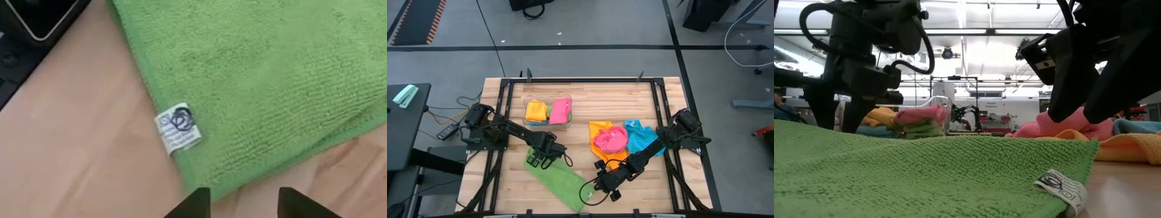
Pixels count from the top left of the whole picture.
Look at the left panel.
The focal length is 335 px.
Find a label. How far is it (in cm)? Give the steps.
Location: (178, 128)
Edges: (169, 109), (186, 149)
Size in pixels = sqrt((186 - 169)**2 + (149 - 109)**2) = 43 px
Physical size ~ 2.0 cm
Distance = focal length * physical size / size in pixels = 335 * 2.0 / 43 = 15.6 cm
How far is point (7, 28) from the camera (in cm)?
14.8
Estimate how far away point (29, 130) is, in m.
0.154
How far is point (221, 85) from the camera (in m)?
0.167
